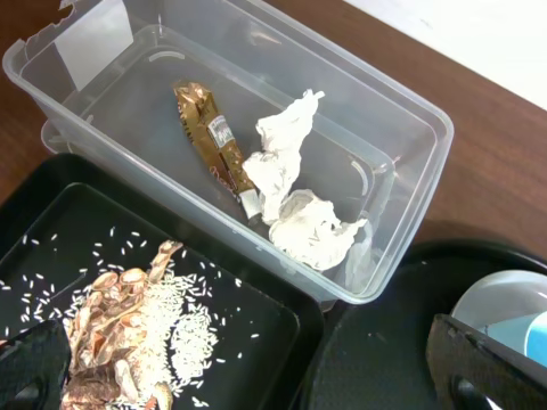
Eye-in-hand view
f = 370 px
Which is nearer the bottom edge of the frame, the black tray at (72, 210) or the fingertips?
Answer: The fingertips are closer to the bottom edge than the black tray at (72, 210).
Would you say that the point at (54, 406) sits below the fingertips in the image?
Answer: Yes.
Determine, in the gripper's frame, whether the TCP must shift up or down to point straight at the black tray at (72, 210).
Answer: The gripper should go down.
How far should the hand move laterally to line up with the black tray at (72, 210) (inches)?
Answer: 6.3 in left, approximately.
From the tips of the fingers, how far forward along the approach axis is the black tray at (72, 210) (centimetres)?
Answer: The black tray at (72, 210): 22.6 cm.
